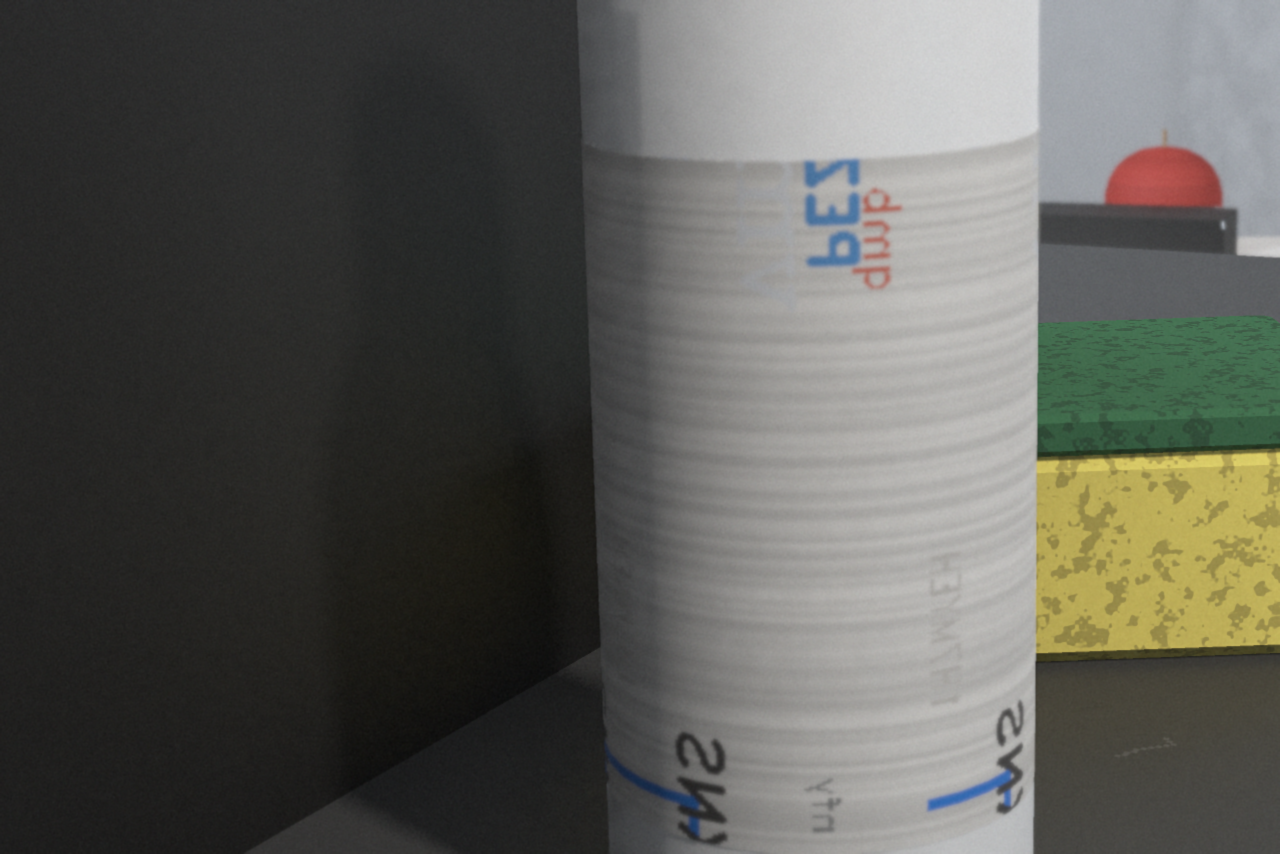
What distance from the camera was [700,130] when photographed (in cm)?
23.3

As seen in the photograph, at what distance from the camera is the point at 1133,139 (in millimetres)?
3853

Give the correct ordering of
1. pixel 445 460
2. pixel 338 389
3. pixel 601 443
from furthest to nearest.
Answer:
pixel 445 460 > pixel 338 389 > pixel 601 443

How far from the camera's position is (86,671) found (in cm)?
26.3

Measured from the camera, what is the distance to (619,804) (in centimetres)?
26.3

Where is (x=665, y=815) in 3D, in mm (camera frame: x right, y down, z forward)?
(3, 41, 254)

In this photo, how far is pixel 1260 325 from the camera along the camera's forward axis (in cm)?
38.9

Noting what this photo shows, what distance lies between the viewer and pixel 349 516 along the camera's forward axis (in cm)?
30.2

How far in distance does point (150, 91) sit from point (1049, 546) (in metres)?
0.144

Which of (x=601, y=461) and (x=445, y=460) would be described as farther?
(x=445, y=460)

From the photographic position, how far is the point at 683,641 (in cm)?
24.8

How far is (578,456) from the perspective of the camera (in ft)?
1.142

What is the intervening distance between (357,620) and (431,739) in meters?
0.025

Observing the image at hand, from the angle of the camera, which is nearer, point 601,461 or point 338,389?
point 601,461

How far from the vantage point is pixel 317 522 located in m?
0.296

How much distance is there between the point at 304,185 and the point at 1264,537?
14.4 cm

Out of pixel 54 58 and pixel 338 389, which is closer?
pixel 54 58

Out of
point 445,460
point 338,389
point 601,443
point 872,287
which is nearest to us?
point 872,287

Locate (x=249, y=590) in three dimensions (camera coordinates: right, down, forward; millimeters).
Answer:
(-46, 19, 286)

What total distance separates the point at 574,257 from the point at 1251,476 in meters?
0.099

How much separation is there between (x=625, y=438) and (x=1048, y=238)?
113.3 cm

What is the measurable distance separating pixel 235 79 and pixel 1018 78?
0.297 feet

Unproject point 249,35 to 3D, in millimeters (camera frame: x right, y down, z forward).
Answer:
(-44, -44, 277)
